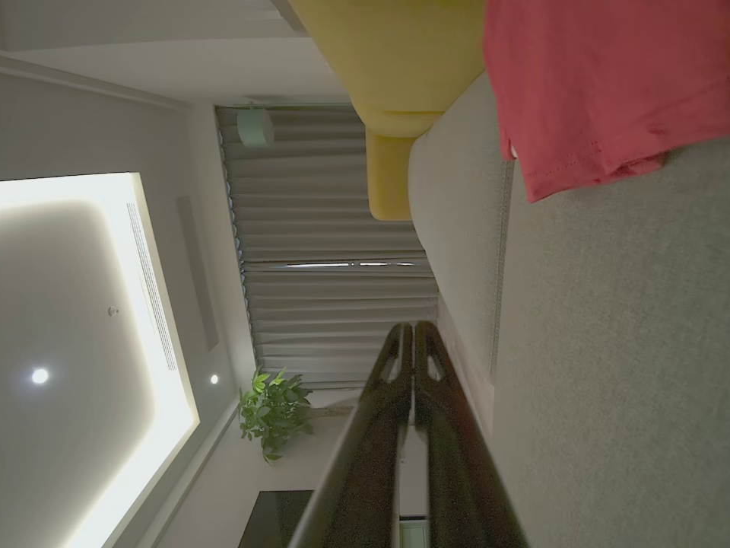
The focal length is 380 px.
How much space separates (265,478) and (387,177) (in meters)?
2.650

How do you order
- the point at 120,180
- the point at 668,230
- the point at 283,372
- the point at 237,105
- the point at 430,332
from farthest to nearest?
the point at 283,372
the point at 237,105
the point at 120,180
the point at 668,230
the point at 430,332

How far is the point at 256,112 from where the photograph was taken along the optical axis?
3125 millimetres

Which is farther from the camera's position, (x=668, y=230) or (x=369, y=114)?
(x=369, y=114)

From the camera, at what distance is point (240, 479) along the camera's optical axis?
10.328 feet

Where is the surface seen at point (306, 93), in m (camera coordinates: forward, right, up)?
(2.960, -0.422, 1.343)

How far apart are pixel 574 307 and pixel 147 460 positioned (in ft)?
11.829

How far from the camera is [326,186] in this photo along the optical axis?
372.8 centimetres

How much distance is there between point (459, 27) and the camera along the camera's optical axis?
53.8 centimetres

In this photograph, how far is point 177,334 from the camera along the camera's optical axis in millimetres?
3337

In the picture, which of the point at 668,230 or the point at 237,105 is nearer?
the point at 668,230

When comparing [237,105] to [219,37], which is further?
[237,105]

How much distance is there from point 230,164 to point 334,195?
997 millimetres

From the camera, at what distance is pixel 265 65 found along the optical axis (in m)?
2.144

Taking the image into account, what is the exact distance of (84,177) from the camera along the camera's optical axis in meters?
2.533

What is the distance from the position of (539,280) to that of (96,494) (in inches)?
130.43

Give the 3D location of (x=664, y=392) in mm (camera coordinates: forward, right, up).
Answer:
(140, 127, -50)

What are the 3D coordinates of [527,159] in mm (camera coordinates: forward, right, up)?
(210, 93, 66)

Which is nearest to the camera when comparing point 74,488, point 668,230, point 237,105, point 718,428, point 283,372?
point 718,428

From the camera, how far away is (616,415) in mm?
171

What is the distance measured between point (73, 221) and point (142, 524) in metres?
2.112

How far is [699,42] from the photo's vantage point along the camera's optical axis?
0.354 feet

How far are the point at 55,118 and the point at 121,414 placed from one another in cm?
196.2
